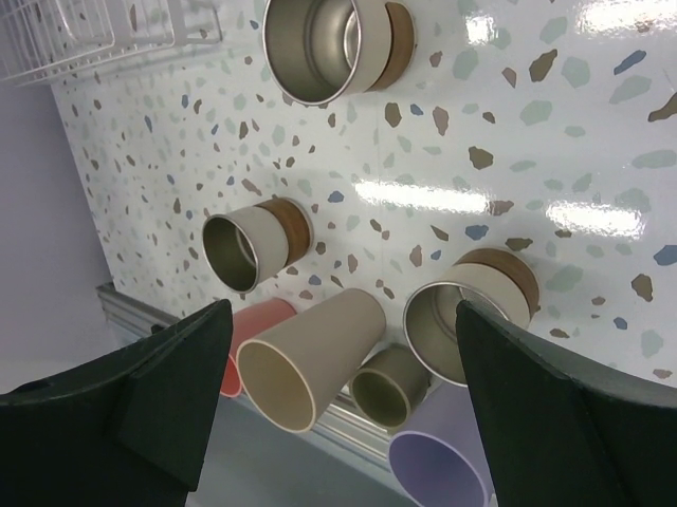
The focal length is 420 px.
Q1. Estimate the camera's range to the lavender cup @ column 444, row 470. Reply in plain English.
A1. 33.1 cm, roughly.

Q2. Estimate, in the real 3D scene, the distance from the beige cup @ column 307, row 359 to the red cup @ column 254, row 316. Reply in plain English.
A2. Estimated: 15.3 cm.

Q3. Estimate how far from the lens the red cup @ column 254, row 316 is. Reply in plain English.
A3. 45.0 cm, roughly.

Q4. Give the depth of the point at column 449, row 279 relative to the camera. Reply in plain English.
A4. Around 26.3 cm.

Q5. I want to know how far the beige cup @ column 307, row 359 is from the camera. Reply in plain English.
A5. Around 31.5 cm.

Q6. The point at column 534, row 201 — depth? Reply in plain English.
A6. It's about 28.9 cm away.

